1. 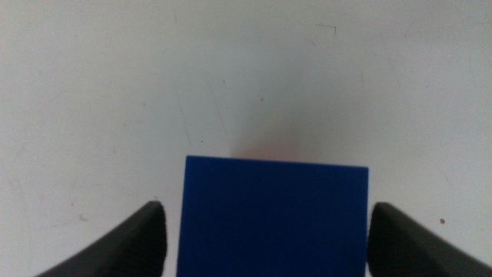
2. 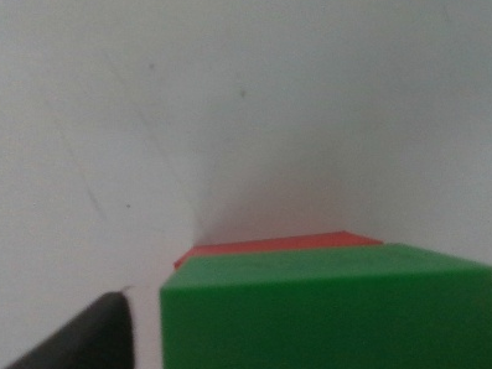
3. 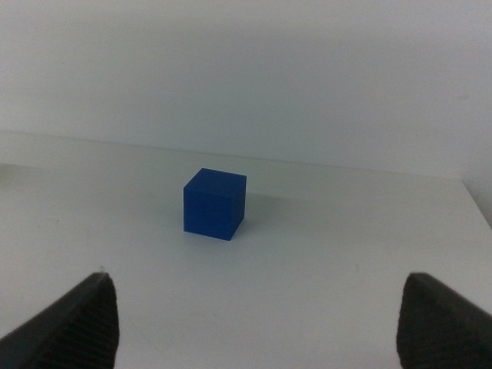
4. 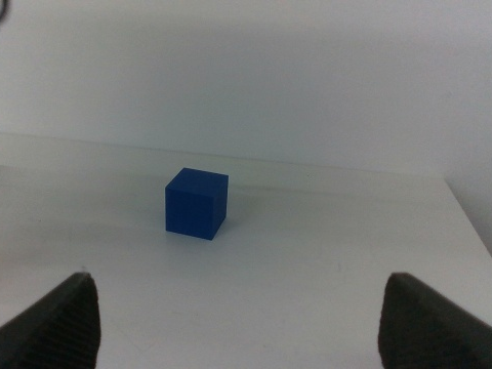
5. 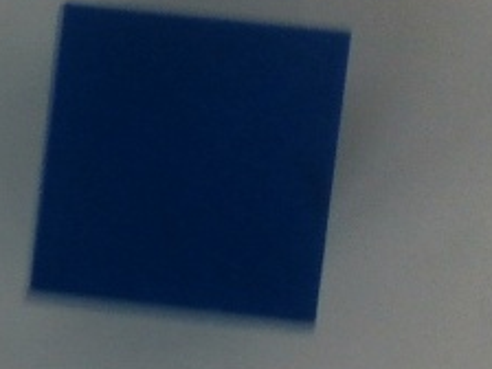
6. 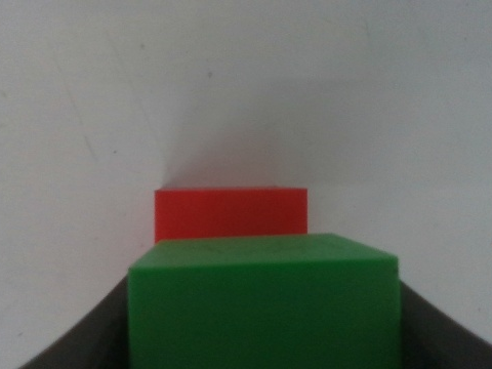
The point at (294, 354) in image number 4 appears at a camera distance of 13.3 inches.
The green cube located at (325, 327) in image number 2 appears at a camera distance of 3.3 inches.
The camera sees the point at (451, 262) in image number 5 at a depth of 8.8 inches.
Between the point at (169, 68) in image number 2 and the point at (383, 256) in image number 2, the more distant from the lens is the point at (169, 68) in image number 2.
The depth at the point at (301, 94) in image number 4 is 23.7 inches.
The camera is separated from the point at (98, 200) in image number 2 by 7.1 inches.
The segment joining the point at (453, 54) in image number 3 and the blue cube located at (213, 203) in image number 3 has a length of 13.5 inches.
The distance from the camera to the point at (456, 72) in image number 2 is 7.0 inches.
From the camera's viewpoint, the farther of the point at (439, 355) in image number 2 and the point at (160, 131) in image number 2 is the point at (160, 131) in image number 2.
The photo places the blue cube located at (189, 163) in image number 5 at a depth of 6.6 inches.
